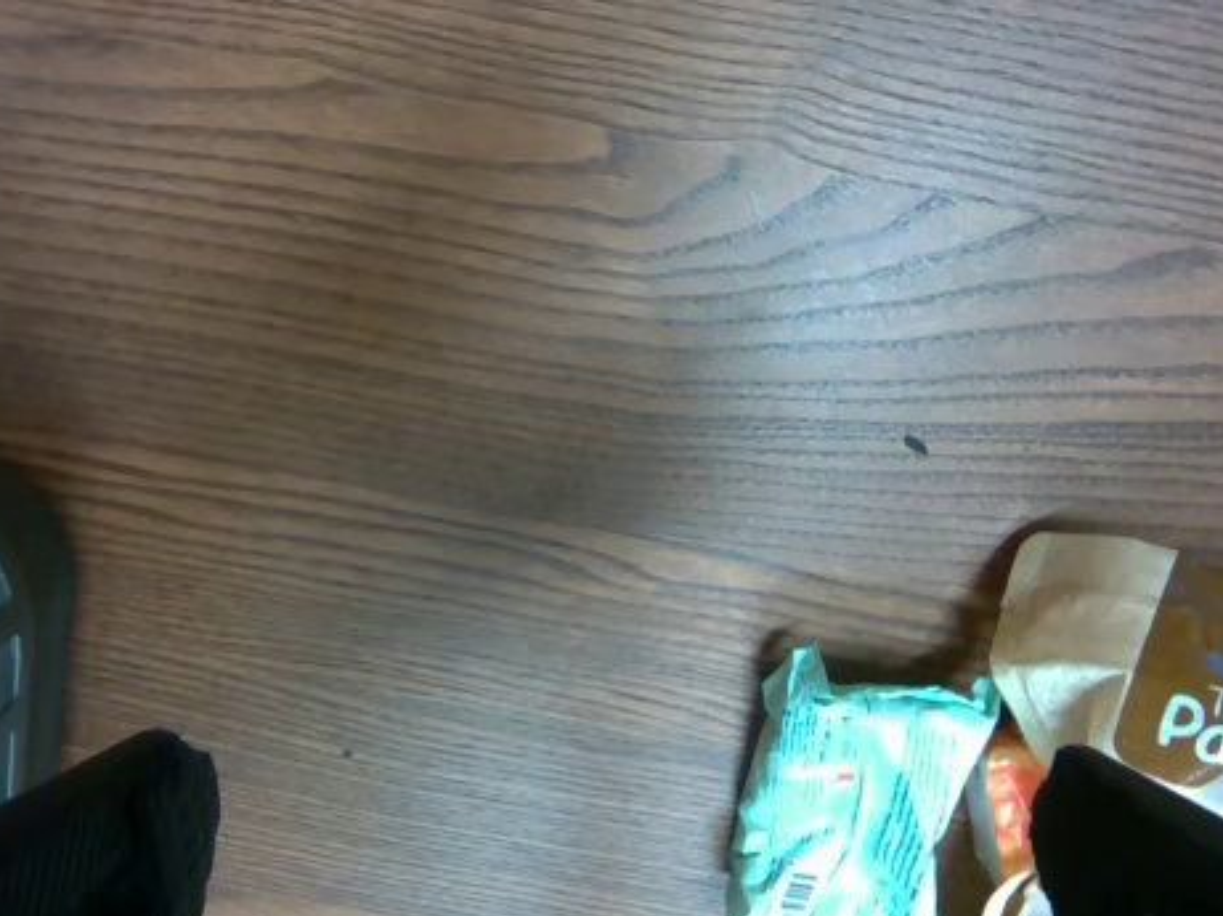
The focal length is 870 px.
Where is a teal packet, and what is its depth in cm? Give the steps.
Location: (868, 752)
Opposite edges: (744, 796), (942, 832)
Span in the image = √((942 − 744)² + (832 − 796)²) = 201 px
Physical span ≈ 6.3 cm
Depth = focal length × physical span ÷ span in the image = 870 × 6.3 ÷ 201 = 27.3 cm
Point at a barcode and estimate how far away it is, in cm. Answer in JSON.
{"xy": [799, 893], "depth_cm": 28.6}
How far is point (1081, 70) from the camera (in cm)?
24.9
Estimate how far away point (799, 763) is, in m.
0.270
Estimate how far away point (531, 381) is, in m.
0.271
